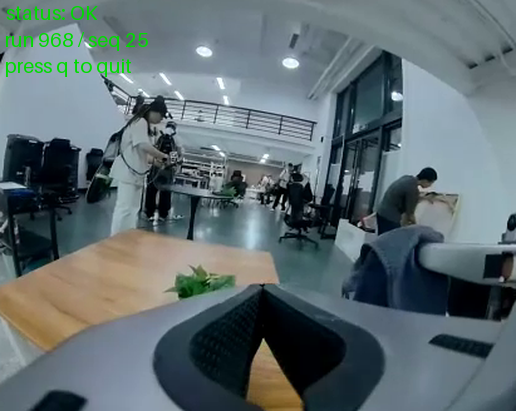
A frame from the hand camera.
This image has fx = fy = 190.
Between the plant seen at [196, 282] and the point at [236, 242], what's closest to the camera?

the plant seen at [196, 282]

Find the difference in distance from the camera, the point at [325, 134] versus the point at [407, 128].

~3.07 m

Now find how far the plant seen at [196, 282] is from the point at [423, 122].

~3.30 m

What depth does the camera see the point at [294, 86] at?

~6.08 m

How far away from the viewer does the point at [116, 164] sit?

~1.51 m

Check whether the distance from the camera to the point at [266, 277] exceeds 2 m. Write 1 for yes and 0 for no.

0

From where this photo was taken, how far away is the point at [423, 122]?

~2.05 m

